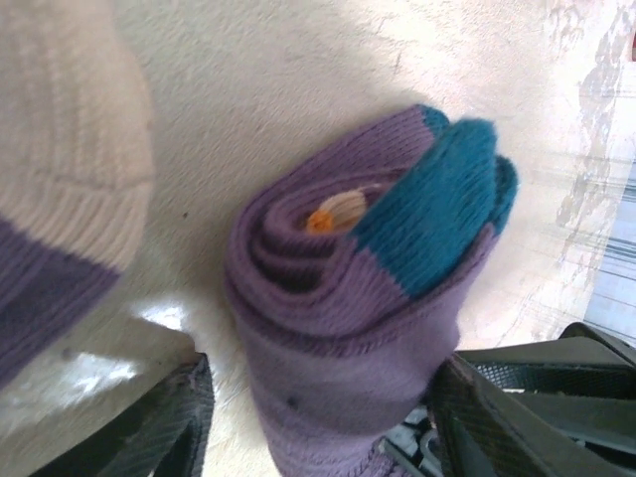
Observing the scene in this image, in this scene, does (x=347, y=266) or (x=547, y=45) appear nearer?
(x=347, y=266)

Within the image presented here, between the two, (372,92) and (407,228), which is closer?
(407,228)

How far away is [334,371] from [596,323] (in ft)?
1.842

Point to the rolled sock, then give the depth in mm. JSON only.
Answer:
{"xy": [348, 298], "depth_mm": 72}

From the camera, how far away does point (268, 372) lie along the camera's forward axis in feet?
0.276

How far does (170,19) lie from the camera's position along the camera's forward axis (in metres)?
0.072

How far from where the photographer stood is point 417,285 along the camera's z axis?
2.94 inches

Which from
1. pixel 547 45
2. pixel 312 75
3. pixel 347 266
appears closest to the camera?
pixel 347 266

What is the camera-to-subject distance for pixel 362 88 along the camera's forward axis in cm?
11.1

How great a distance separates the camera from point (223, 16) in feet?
0.258

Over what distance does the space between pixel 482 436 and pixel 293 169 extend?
7.2cm

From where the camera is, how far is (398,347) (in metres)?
0.077

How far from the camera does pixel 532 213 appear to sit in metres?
0.237

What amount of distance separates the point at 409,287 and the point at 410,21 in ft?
0.285

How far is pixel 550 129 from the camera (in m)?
0.219

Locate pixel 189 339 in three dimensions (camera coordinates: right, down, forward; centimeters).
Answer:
(-3.1, 2.5, 9.5)

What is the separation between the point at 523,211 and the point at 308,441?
194 millimetres

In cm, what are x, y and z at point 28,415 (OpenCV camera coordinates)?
(-5.5, 3.5, 7.4)
